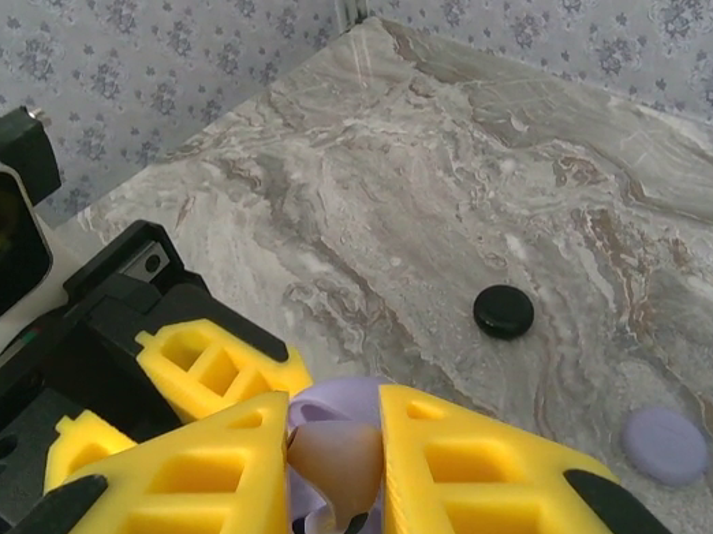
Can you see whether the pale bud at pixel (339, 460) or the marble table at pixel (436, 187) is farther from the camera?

The marble table is farther.

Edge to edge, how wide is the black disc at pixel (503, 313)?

About 4.9 centimeters.

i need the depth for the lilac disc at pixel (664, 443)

Approximately 35.5 centimeters.

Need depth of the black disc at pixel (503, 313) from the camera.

44.1 centimeters, roughly.

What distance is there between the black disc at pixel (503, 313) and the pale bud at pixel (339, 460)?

Roughly 38.8 centimeters.

